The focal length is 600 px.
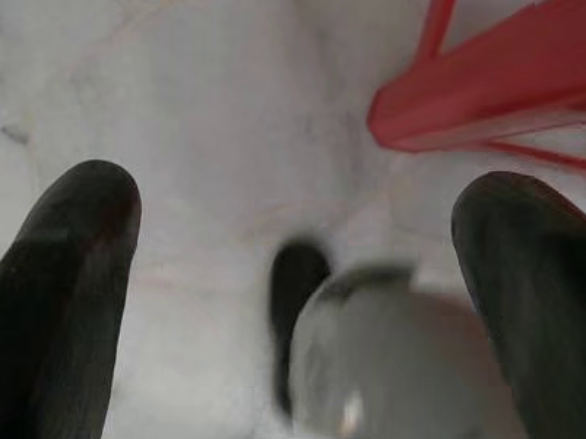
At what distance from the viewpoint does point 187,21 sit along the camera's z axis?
615mm

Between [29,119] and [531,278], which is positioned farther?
[29,119]

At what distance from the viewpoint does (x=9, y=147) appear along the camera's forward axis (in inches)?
24.61

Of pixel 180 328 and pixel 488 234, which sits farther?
pixel 180 328

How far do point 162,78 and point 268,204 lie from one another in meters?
0.177

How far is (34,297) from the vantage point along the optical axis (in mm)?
64

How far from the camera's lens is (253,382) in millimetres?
673

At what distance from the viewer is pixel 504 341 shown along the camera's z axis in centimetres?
9.2

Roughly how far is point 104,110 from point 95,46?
0.228 ft

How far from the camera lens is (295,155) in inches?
25.22

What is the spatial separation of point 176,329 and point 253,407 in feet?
0.403

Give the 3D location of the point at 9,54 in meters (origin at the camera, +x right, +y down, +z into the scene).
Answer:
(-0.306, -0.177, 0.611)

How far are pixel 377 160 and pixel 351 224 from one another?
0.248ft

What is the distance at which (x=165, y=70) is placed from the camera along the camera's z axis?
2.038 feet

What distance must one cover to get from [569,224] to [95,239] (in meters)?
0.064

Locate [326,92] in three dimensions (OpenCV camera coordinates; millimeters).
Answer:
(36, -136, 633)

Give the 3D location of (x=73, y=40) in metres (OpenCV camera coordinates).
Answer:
(-0.236, -0.192, 0.612)

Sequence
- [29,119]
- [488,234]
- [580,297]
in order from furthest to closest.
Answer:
[29,119] > [488,234] > [580,297]

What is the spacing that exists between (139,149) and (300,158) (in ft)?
0.574

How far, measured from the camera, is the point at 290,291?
2.146 feet

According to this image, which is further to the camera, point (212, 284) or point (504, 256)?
point (212, 284)

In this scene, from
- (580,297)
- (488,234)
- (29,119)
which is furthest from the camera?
(29,119)

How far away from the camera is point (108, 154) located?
63.2cm
